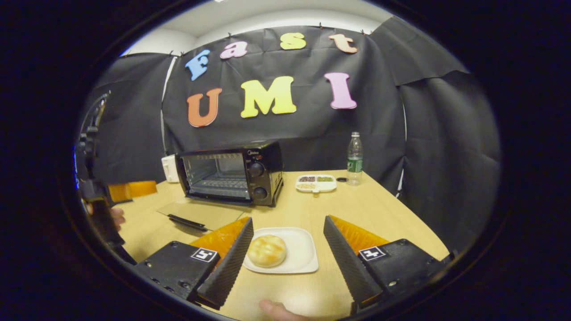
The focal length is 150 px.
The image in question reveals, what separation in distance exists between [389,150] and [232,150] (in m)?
0.89

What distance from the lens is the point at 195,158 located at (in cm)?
40.6

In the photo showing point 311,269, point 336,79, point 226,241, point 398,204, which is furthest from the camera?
point 336,79

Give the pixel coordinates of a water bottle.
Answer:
(355,158)

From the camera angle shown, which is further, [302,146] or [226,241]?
[302,146]

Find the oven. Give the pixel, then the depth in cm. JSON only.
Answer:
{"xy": [231, 174], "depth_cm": 63.3}

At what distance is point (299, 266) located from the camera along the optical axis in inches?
7.23

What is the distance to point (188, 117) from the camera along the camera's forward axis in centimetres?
85.9

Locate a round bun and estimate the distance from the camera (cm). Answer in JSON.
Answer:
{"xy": [267, 250], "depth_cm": 19.3}

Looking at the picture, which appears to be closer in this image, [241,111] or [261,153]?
[261,153]

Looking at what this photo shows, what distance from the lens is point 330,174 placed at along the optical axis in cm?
66.0

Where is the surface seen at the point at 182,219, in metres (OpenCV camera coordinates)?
(-0.285, 0.176, 0.287)

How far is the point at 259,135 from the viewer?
850mm

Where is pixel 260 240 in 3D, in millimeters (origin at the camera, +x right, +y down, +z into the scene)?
(-45, 154, 215)

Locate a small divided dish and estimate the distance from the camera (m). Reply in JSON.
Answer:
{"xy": [317, 183], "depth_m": 0.540}

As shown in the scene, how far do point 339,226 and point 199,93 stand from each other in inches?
47.70

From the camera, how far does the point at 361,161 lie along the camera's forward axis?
48.6cm

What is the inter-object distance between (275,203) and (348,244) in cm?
37.3

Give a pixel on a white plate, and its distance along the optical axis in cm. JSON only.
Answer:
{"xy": [303, 258], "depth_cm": 20.2}

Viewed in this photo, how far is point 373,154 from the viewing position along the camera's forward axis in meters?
0.77

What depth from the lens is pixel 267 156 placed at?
15.40 inches
